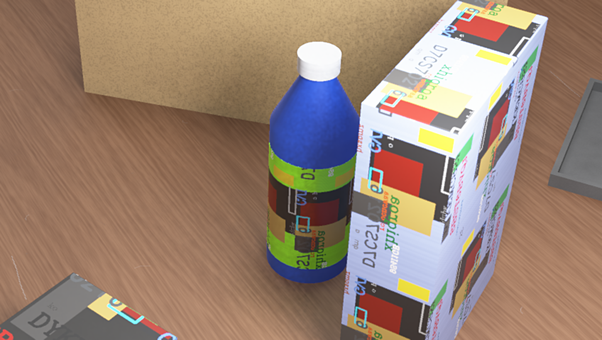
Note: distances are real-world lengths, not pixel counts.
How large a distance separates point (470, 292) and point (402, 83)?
0.699 ft

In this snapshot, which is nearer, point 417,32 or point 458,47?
point 458,47

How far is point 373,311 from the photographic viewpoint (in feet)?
2.172

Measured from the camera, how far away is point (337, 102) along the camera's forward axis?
0.706m

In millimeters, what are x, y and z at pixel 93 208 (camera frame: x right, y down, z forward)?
(-172, 32, 846)

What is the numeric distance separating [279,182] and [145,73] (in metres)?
0.268

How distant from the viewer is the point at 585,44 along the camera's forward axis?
1.091 m

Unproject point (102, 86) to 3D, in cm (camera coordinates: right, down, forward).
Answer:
(-19.0, -8.0, 97.3)

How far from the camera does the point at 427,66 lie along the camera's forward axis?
60.7 centimetres

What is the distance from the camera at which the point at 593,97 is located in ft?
3.296

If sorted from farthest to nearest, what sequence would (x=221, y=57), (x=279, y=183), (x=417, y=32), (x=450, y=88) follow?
(x=221, y=57) > (x=417, y=32) > (x=279, y=183) > (x=450, y=88)

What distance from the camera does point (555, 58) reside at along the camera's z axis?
106.7cm

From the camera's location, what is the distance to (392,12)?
0.851 m

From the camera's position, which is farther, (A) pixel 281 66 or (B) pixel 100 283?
(A) pixel 281 66

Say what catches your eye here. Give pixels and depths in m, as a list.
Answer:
- bottle (312, 171): 0.718 m

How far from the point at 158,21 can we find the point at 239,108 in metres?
0.110

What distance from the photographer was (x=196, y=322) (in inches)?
29.46

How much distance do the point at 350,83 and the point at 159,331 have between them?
33.4 centimetres
